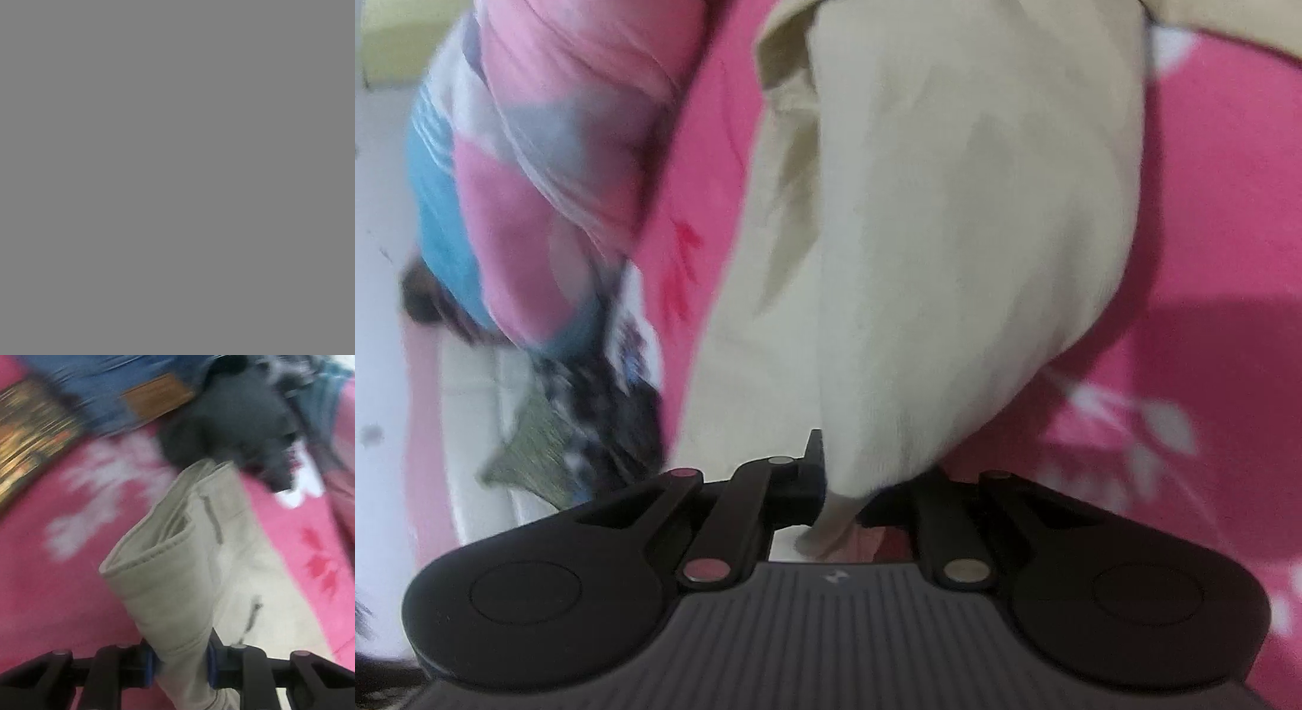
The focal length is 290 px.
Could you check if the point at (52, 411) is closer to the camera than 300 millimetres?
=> Yes.
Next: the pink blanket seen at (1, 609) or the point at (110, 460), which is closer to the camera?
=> The pink blanket seen at (1, 609).
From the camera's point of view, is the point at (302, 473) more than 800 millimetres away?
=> No.
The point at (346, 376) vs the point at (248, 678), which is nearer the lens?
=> The point at (248, 678).
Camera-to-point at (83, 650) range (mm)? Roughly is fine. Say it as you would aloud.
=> One hundred sixty-six millimetres.
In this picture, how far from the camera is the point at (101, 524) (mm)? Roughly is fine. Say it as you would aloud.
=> Two hundred one millimetres.
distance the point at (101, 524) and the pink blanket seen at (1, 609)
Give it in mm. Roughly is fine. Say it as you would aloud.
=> Ninety millimetres.
